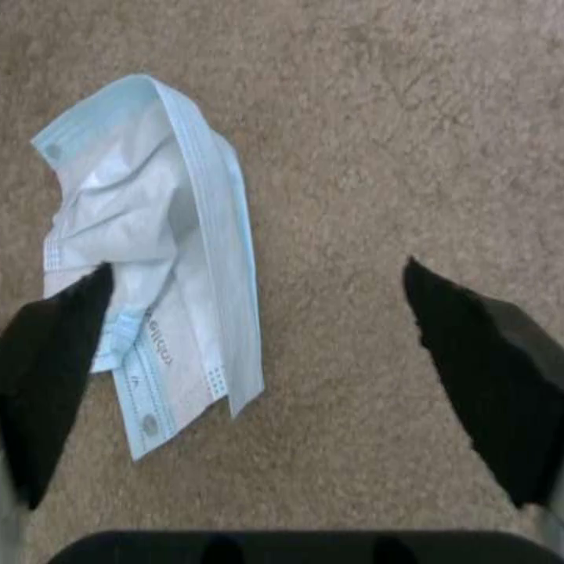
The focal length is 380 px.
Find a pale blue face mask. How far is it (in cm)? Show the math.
Pixel: (154, 204)
Endpoints: (45, 278), (252, 251)
Apparent size = sqrt((252 - 45)^2 + (278 - 251)^2) = 209 px
Physical size: about 9.3 cm
Depth = focal length * physical size / apparent size = 380 * 9.3 / 209 = 16.9 cm
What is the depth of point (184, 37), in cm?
19.0
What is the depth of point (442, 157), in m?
0.162
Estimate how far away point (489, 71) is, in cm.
16.4
